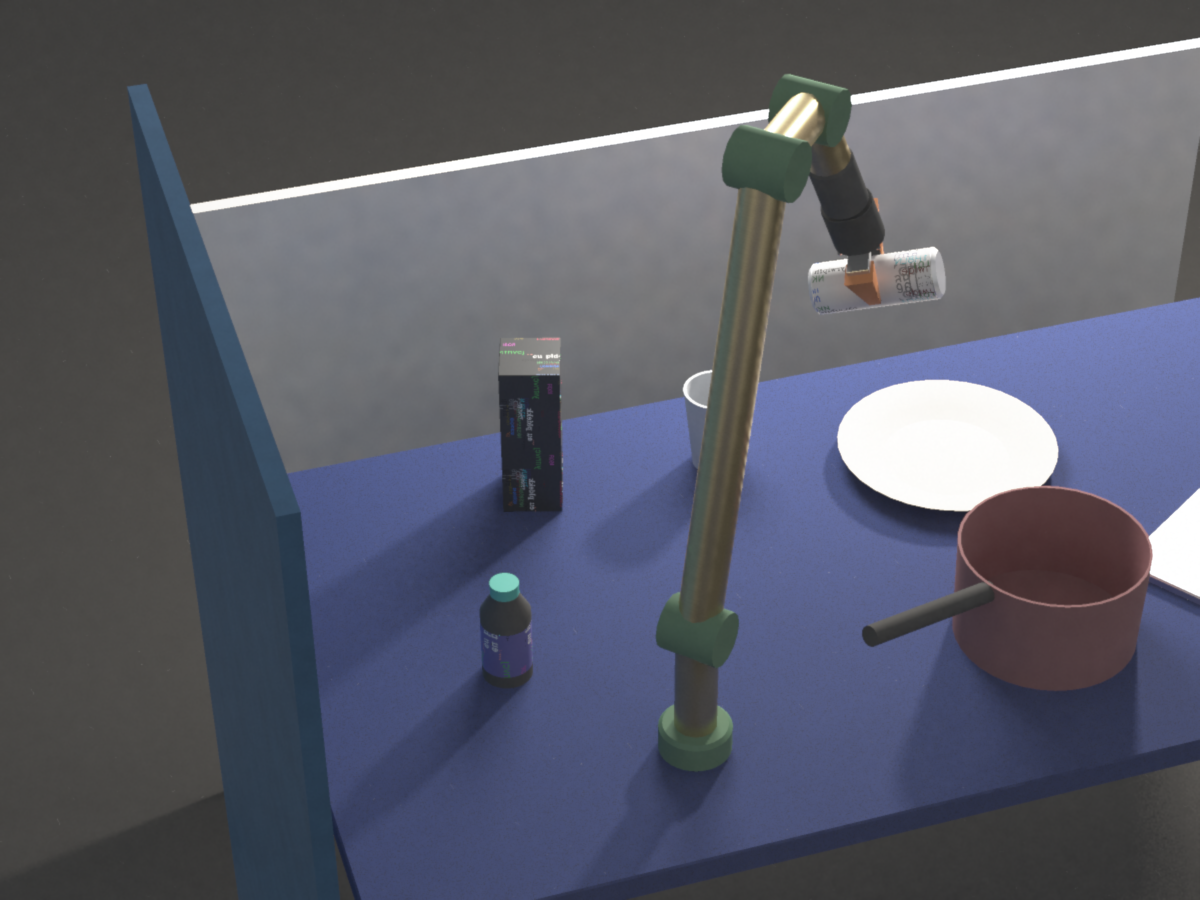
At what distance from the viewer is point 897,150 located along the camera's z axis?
3138 millimetres

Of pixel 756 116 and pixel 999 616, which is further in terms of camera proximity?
pixel 756 116

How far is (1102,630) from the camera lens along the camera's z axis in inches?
98.52

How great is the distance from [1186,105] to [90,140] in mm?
2444

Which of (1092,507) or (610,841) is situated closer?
(610,841)

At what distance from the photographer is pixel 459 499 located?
2809mm

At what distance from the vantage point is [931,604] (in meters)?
2.454

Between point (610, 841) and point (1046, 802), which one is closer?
point (610, 841)

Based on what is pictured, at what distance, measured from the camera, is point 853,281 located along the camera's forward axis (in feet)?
8.103

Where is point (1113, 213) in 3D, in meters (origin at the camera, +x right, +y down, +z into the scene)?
(0.688, -0.317, 3.308)

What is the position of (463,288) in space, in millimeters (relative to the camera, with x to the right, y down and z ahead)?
(-169, -200, 3054)

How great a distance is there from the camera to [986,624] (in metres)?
2.532

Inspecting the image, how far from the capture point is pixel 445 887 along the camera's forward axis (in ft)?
7.643

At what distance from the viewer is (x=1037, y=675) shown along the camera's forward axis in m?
2.534

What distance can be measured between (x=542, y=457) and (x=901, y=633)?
512 millimetres

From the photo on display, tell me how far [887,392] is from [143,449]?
158.5cm

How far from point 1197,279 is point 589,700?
228.8 centimetres
